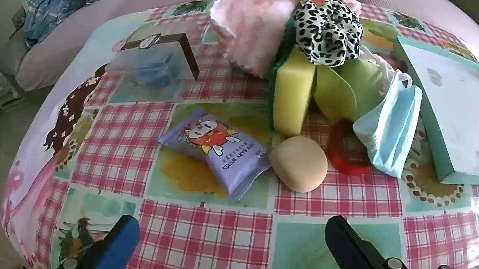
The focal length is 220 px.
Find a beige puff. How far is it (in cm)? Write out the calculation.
Pixel: (298, 163)
Endpoints: (284, 140), (317, 187)
Span in pixels = sqrt((317 - 284)^2 + (187 - 140)^2) = 57 px
Physical span ≈ 4.8 cm
Distance from the camera = focal length * physical span / span in pixels = 220 * 4.8 / 57 = 18.5 cm
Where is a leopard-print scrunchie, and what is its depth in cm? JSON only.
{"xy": [329, 31], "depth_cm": 12.9}
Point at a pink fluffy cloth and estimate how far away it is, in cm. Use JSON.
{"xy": [257, 27], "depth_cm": 16.9}
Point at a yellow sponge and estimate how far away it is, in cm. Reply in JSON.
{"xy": [293, 95], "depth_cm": 15.2}
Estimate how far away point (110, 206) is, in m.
0.198
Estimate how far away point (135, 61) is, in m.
0.224
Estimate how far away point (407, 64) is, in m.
0.207
